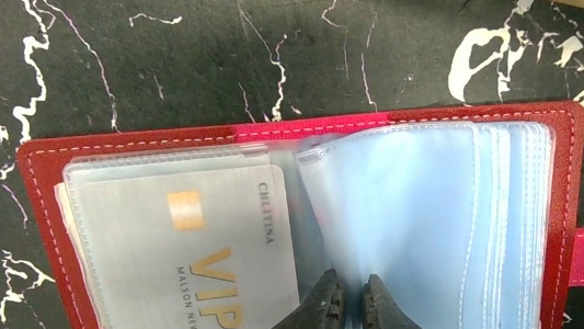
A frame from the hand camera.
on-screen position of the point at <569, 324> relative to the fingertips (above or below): Below.
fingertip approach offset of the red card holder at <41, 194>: 1.0 centimeters.
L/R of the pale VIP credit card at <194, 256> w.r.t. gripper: Left.
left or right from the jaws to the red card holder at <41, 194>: Left.
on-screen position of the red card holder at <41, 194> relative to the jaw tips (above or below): Above.
